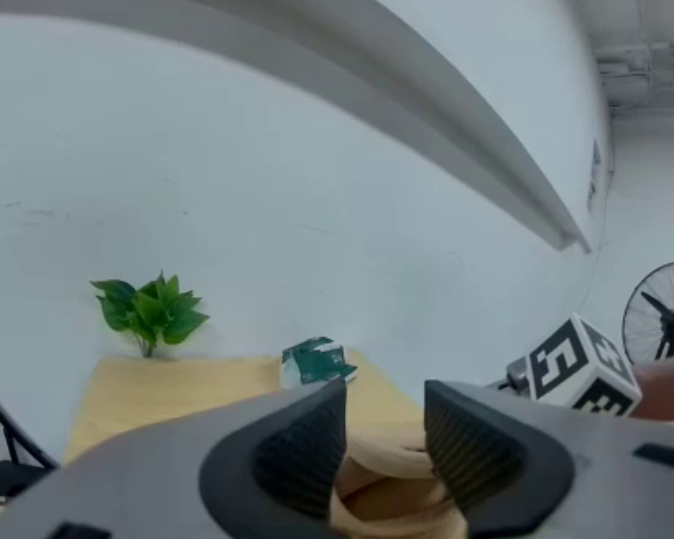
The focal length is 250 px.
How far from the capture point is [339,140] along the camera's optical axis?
1.756 feet

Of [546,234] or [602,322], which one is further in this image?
[602,322]

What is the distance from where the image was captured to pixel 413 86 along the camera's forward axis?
1.813 ft

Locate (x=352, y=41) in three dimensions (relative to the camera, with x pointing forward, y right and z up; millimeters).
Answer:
(450, 9, 523)

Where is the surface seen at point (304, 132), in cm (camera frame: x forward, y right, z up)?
(49.8, -7.8, 29.2)

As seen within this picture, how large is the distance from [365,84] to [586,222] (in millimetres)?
1945

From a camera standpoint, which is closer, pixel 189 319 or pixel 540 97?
pixel 189 319

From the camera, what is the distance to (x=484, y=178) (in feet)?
2.625

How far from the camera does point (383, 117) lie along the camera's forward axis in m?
0.563

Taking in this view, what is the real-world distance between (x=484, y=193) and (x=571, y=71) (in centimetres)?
107.4

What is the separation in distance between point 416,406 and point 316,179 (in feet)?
1.800

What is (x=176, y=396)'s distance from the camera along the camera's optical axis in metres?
0.395

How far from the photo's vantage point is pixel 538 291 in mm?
1357

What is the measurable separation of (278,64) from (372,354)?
31.09 inches

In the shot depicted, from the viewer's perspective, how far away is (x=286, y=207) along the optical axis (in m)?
0.529

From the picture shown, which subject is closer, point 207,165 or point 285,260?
point 207,165

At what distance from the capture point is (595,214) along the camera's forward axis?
146.6 cm
